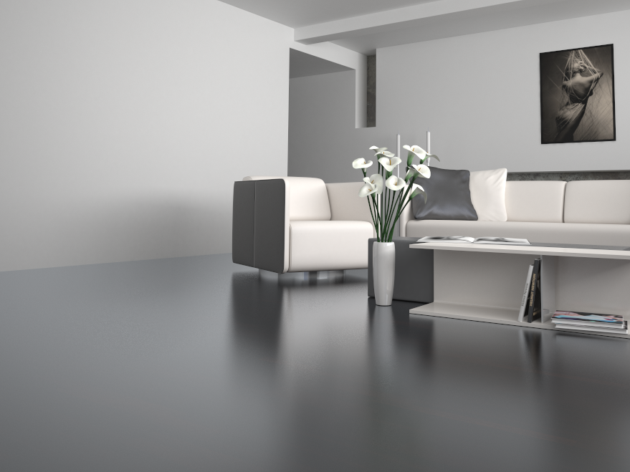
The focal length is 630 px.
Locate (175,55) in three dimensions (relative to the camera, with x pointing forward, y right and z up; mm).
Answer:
(5635, -1277, 1648)

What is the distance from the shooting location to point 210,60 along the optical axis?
5.98 meters

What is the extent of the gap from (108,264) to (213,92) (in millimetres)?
1992

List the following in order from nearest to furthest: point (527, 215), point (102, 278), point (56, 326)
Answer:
1. point (56, 326)
2. point (102, 278)
3. point (527, 215)

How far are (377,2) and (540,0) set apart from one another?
153 centimetres

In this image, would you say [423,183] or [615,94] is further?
[615,94]

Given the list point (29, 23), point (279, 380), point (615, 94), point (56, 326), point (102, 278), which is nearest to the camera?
point (279, 380)

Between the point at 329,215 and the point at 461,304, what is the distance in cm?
190

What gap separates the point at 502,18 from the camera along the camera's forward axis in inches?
257

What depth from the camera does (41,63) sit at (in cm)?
461

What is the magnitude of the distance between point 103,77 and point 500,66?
433 centimetres

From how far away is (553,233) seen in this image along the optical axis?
14.3 ft

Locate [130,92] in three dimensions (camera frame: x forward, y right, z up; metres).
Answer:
(5.27, -1.57, 1.21)

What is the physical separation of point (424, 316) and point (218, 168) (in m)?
3.69

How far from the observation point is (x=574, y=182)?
4912 mm

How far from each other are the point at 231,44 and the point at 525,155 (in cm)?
339

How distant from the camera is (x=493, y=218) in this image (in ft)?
16.5

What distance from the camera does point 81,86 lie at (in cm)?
489

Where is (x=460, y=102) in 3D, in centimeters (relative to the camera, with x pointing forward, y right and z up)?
(725, 171, 156)

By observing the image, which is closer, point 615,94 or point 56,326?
point 56,326

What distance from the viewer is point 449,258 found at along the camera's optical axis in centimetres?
316

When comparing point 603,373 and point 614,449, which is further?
point 603,373

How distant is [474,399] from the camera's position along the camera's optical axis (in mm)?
1703
